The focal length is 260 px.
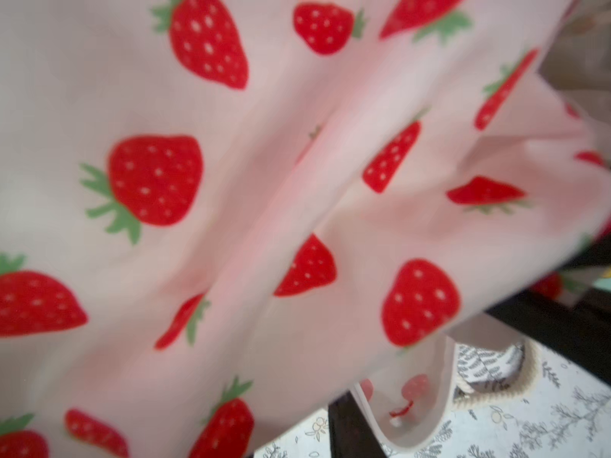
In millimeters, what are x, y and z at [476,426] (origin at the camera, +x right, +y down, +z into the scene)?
(117, 128, 177)

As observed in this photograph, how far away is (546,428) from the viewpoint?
0.603 ft

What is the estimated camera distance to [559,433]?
18.4 cm

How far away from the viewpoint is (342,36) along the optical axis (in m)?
0.066

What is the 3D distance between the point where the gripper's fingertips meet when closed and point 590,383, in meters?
0.244

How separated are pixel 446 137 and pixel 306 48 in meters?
0.042

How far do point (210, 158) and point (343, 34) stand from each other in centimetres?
4.4

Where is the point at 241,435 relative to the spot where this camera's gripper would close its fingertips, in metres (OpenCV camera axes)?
(-0.011, -0.008, -0.036)

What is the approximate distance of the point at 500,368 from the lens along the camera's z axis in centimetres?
18.6

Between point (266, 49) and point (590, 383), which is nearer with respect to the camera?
point (266, 49)

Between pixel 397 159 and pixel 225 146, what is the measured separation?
0.147 ft

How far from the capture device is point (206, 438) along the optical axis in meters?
0.055

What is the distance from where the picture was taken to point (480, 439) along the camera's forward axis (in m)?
0.176

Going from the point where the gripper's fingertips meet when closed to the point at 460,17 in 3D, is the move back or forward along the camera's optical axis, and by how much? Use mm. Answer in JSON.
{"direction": "back", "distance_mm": 35}

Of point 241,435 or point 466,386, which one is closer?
point 241,435

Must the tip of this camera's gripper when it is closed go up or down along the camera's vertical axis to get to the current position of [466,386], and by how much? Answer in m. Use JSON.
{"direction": "down", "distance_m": 0.050}

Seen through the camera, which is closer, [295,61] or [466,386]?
[295,61]

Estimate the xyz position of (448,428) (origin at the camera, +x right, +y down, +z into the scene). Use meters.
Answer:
(0.097, 0.127, 0.173)

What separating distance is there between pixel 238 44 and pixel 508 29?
0.063 m

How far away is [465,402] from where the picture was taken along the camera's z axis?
0.585 feet

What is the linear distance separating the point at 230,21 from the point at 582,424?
0.309m

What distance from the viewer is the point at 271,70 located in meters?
0.066

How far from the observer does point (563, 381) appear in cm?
19.1

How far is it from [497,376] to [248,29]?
242 millimetres

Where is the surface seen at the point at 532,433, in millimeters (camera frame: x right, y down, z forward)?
(159, 135, 182)
